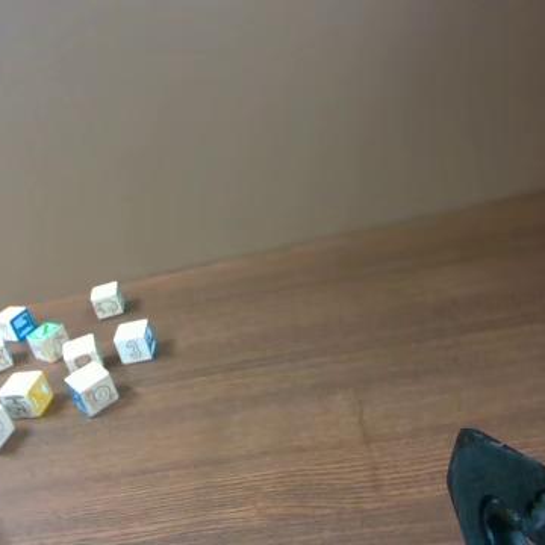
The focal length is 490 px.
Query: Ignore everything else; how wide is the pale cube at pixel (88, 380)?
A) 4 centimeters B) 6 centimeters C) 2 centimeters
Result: A
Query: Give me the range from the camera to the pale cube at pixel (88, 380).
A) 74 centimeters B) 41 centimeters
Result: B
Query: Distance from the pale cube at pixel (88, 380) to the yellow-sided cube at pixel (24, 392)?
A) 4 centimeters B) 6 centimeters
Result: B
